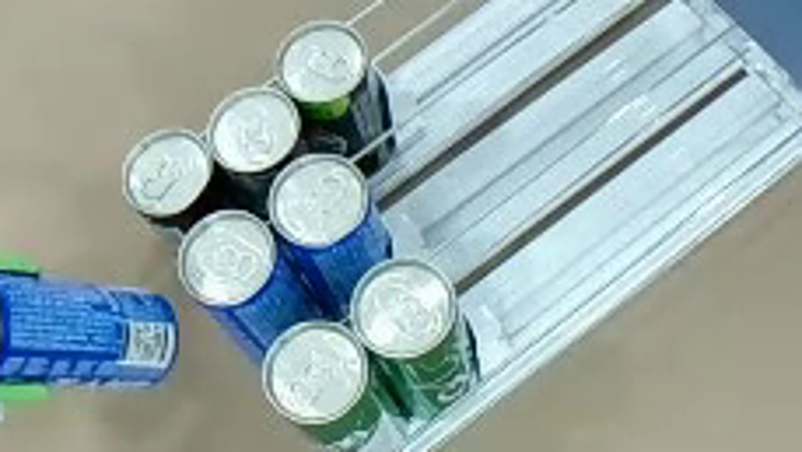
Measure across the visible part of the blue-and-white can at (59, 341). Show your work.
True size ≈ 4.8 cm
Endpoints: (57, 385), (63, 283)
Apparent size = sqrt((63 - 57)^2 + (385 - 283)^2) = 102 px
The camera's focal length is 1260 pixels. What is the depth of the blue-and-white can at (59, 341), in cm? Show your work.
Distance = focal length * true size / apparent size = 1260 * 4.8 / 102 = 59.3 cm
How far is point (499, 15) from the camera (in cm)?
82.7
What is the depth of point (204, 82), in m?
0.83
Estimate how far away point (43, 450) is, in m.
0.74
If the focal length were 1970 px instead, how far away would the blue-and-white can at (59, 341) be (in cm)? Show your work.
Distance = focal length * true size / apparent size = 1970 * 4.8 / 102 = 92.7 cm
